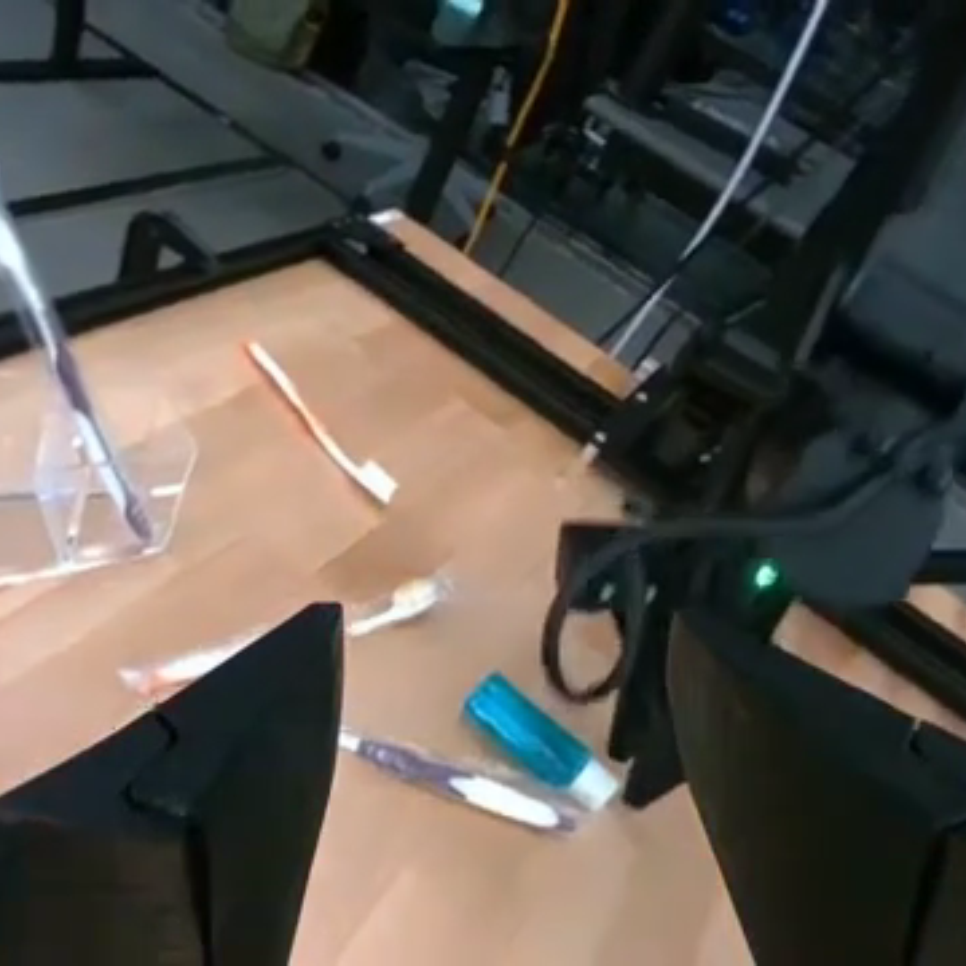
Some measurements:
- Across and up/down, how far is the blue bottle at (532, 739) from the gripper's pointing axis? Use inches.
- 1.9 inches to the right, 9.2 inches down
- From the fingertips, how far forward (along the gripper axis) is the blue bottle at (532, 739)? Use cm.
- 30.4 centimeters
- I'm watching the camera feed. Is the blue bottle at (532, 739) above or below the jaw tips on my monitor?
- below
